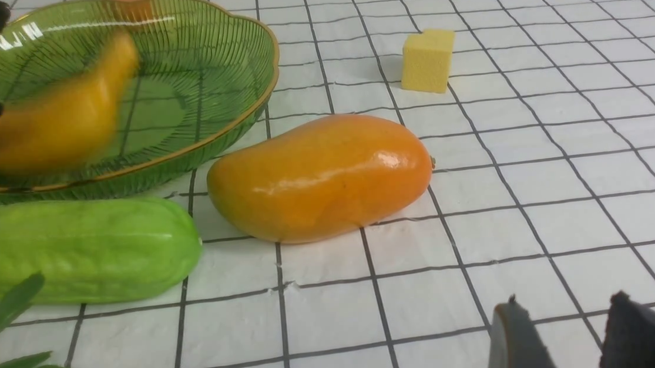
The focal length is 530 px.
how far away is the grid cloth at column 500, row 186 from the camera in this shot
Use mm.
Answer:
333
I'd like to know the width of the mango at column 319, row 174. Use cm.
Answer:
6.3
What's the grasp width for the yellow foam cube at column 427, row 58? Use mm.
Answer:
37
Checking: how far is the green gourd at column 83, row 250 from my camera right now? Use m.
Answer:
0.237
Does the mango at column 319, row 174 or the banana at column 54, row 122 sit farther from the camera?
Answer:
banana
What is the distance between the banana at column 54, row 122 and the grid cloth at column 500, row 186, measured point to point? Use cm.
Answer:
27.1
